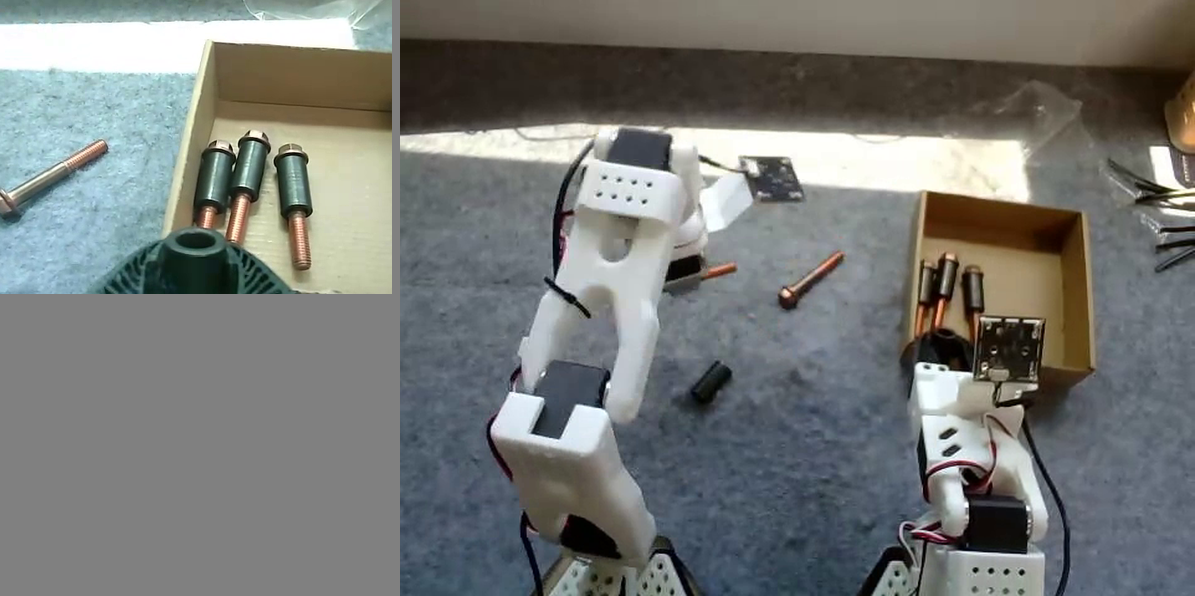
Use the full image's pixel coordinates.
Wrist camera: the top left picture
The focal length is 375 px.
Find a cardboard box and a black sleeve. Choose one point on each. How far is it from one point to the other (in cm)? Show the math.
Cardboard box: pixel (322, 80), depth: about 24.9 cm
Black sleeve: pixel (190, 292), depth: about 11.5 cm
Gap in the image plane: about 12.8 cm
Depth gap = 24.9 - 11.5 = 13.4 cm
Total distance = sqrt(gap in the image plane^2 + depth gap^2) = sqrt(12.8^2 + 13.4^2) = 18.5 cm
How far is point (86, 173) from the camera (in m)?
0.241
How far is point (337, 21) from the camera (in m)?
0.330
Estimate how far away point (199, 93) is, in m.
0.206
